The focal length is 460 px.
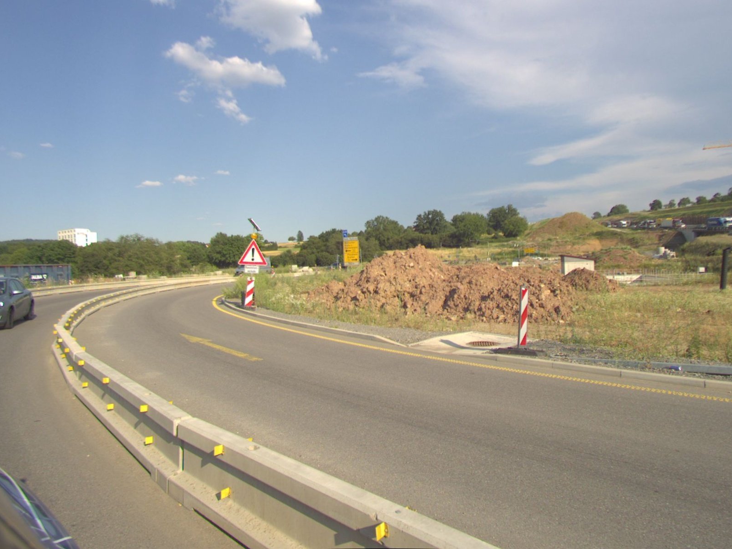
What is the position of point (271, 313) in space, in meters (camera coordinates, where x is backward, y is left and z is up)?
(-17.81, 3.61, -1.45)

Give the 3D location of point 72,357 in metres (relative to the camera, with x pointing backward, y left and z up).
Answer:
(-6.79, 4.22, -1.17)

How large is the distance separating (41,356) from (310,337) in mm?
5291

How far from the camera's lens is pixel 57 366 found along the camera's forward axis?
767cm

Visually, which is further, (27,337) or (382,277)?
(382,277)

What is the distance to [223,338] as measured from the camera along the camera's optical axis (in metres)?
11.2

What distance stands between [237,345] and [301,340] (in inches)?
57.8

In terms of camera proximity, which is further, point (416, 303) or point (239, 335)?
point (416, 303)

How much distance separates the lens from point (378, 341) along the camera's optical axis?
10065mm

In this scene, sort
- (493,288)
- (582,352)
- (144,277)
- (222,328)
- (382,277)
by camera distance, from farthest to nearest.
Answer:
1. (144,277)
2. (382,277)
3. (493,288)
4. (222,328)
5. (582,352)

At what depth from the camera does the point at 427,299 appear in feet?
61.0

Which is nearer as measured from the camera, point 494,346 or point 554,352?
point 554,352

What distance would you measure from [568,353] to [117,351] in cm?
875

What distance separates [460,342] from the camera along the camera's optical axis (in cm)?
1008

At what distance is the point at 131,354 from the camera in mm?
9159

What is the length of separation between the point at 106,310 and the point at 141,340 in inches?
418

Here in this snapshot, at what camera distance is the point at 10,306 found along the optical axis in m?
14.0

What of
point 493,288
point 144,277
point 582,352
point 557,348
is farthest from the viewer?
point 144,277

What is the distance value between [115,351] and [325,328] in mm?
4664

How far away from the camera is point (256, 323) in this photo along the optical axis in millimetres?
14444

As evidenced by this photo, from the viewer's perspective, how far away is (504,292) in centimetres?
1604

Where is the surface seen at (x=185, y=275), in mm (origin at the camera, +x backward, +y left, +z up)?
(-52284, 20131, -70)

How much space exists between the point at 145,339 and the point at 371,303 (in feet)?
31.8
